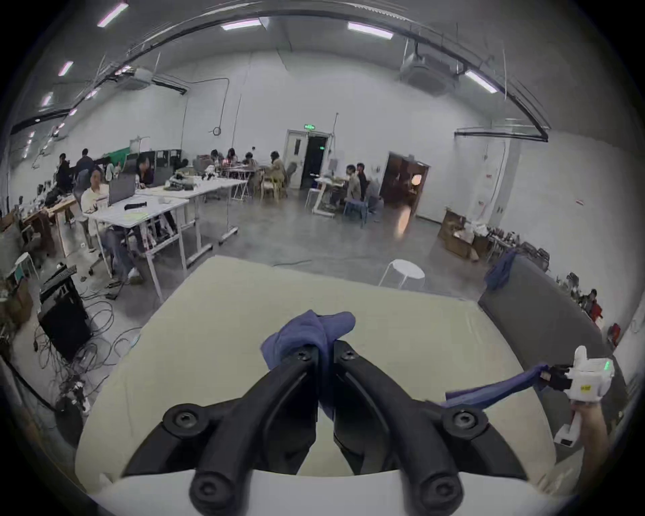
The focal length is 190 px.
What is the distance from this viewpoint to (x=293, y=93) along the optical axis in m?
4.769

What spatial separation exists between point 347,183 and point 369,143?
2473 millimetres

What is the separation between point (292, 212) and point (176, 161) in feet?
19.505

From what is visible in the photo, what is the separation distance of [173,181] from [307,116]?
18.064 ft

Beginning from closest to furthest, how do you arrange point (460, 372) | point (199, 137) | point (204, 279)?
1. point (460, 372)
2. point (204, 279)
3. point (199, 137)

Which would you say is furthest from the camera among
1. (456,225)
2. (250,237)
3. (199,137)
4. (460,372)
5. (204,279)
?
(199,137)

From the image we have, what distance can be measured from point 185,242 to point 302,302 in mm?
2090

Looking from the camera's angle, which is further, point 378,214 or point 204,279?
point 378,214

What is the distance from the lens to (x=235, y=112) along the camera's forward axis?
16.361 ft

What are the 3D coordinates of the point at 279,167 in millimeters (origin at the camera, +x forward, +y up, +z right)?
(4494, 2346, -1113)

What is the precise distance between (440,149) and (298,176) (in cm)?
532.7

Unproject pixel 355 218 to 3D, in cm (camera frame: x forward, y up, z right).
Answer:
(455.7, 97.7, 78.8)

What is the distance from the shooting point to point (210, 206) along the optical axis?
11.345ft

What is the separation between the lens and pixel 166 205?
102.8 centimetres

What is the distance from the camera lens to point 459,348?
0.753 m

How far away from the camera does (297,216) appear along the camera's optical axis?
12.440 feet

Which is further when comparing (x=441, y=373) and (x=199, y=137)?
(x=199, y=137)

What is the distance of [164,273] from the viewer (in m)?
1.481

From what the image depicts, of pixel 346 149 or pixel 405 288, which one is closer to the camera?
pixel 405 288

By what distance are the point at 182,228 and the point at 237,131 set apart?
5.192 m

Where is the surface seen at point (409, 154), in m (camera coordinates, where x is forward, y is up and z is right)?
(5.640, 3.643, 3.027)

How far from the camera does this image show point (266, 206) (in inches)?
159.74

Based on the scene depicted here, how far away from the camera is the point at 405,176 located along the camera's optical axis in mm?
6110
